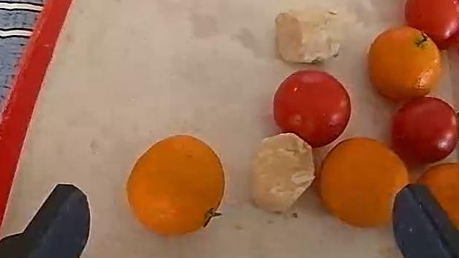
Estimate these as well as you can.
width across the orange (millimeters):
36
measured distance the orange near column 175, row 186 to the red-rimmed tray near column 22, row 93 (millimeters):
70
camera-to-red-rimmed tray distance (millimeters):
158
